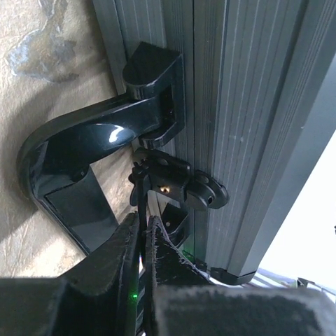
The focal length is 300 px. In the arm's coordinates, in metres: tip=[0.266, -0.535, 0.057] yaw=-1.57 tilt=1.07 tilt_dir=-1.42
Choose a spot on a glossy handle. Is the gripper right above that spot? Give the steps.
Glossy handle: at (70, 154)
Going straight down, the gripper lands at: (112, 205)
Error right in the picture ≈ -0.023 m
Error up in the picture ≈ 0.050 m
Picture right, in the arm's axes = (cos(yaw), sin(yaw)) = (cos(-1.57), sin(-1.57)) = (0.001, -1.000)
Picture up, in the arm's axes = (-sin(yaw), cos(yaw)) = (1.000, 0.001)
Move = error right · picture right + error up · picture up = -0.023 · (0.001, -1.000) + 0.050 · (1.000, 0.001) = (0.050, 0.023) m
New position = tip + move = (0.266, -0.535) + (0.050, 0.023) = (0.316, -0.512) m
Length of the move = √(0.050² + 0.023²) = 0.055 m
Lined up (within 0.02 m)? 0.055 ≥ 0.02, so no
